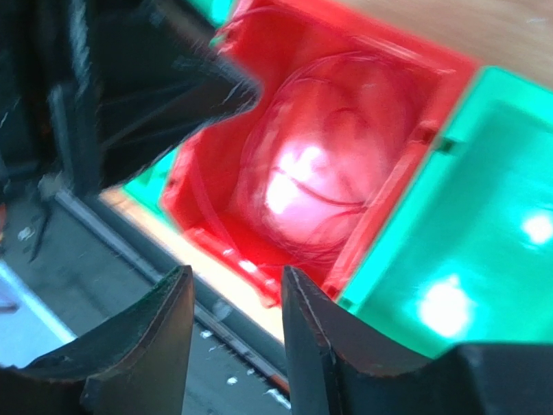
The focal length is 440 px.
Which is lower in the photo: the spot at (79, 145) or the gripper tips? the gripper tips
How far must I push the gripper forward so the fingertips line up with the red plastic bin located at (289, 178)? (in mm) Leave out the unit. 140
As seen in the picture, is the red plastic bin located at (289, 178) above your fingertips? yes
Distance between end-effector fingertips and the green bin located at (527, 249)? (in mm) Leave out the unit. 191
